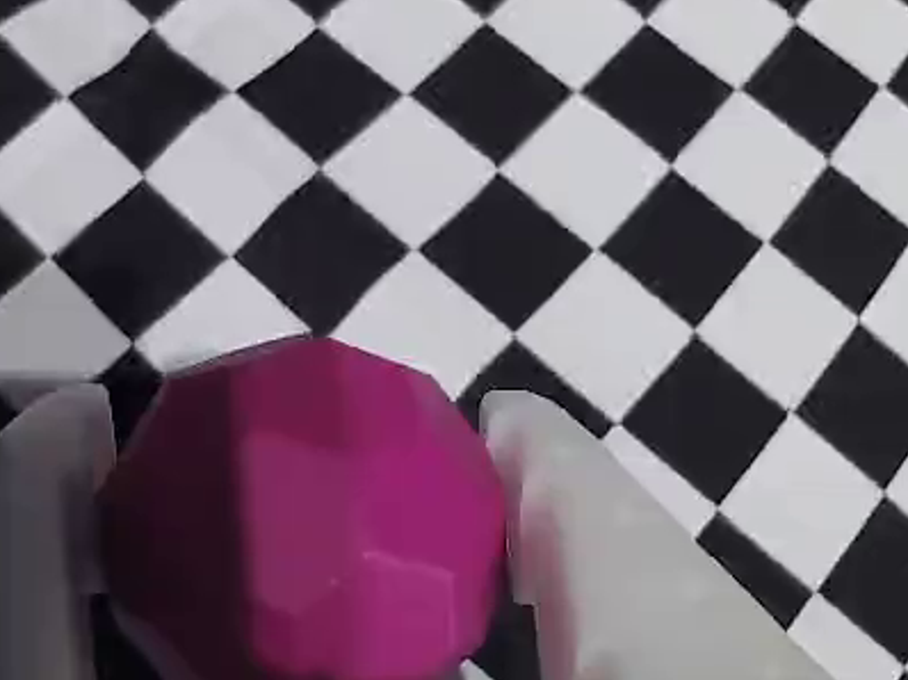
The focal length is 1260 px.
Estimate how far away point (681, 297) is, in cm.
19.0
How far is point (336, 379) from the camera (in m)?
0.11
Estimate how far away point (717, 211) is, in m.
0.20
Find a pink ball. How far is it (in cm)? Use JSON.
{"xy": [304, 500], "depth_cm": 9.7}
